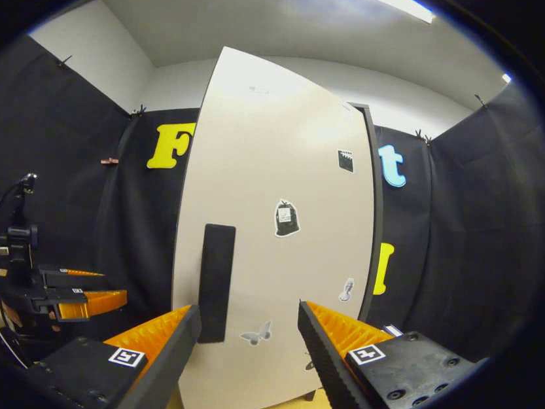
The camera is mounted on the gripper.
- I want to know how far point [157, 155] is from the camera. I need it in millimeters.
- about 873 millimeters
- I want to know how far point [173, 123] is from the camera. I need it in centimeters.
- about 93.7 centimeters
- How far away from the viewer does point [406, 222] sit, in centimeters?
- about 83.1 centimeters
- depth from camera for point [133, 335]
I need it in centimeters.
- about 7.4 centimeters
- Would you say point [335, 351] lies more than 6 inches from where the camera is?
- no
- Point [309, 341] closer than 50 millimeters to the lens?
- no
